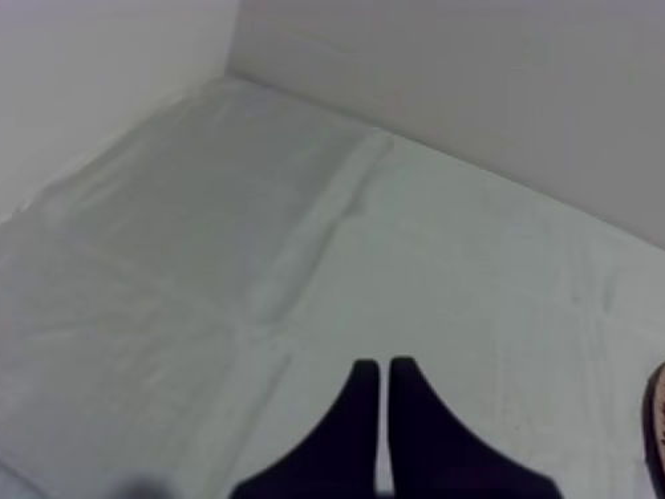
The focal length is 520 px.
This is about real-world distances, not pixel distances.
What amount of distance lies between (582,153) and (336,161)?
0.317 meters

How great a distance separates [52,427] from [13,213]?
0.734ft

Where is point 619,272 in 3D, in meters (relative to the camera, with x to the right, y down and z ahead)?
(0.333, 0.027, 0.532)

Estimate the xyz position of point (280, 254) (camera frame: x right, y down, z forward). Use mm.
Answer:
(-43, 4, 431)

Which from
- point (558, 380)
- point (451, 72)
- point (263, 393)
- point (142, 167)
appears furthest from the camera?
point (451, 72)

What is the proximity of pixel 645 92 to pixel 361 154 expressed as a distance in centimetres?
37.2

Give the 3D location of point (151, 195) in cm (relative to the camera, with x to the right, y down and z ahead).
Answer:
(-16.9, -5.0, 45.7)

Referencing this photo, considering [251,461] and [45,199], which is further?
[45,199]

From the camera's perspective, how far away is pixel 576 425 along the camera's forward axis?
346 millimetres

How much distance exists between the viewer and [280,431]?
299 mm

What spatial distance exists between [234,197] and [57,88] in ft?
0.669

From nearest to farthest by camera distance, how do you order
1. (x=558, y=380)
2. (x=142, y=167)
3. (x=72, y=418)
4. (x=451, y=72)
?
(x=72, y=418) → (x=558, y=380) → (x=142, y=167) → (x=451, y=72)

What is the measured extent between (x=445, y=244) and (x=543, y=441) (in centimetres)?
22.2

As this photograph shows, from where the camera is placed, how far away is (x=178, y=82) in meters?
0.601

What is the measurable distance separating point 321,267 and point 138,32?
1.072ft

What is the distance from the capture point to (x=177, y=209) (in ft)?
1.479

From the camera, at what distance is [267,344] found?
0.354 metres

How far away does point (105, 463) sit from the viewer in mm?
255

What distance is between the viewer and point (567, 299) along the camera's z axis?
0.471 m

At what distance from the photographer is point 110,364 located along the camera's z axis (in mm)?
312

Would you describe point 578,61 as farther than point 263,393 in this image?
Yes

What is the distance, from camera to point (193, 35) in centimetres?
58.6

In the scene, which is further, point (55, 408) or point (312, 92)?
point (312, 92)
